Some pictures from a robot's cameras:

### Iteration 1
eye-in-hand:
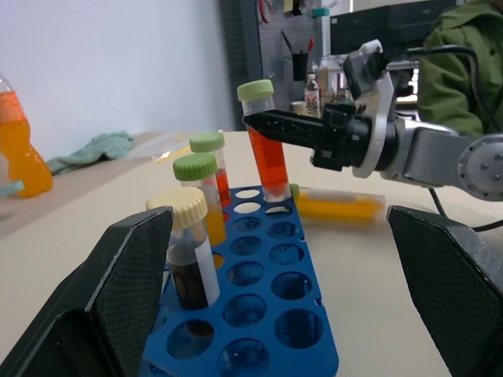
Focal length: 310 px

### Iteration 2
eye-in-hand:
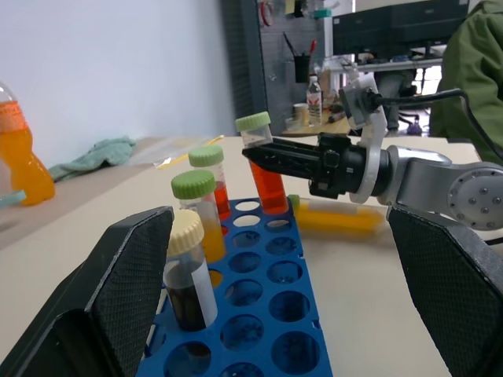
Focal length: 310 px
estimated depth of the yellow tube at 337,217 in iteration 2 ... 13.7 inches
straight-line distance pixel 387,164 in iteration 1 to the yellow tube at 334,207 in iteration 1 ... 3.6 inches
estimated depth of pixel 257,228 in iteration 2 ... 11.6 inches
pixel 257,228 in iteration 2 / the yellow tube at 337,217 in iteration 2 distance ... 4.2 inches
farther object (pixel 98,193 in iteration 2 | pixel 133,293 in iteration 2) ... Pixel 98,193 in iteration 2
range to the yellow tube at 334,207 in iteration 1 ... 13.9 inches
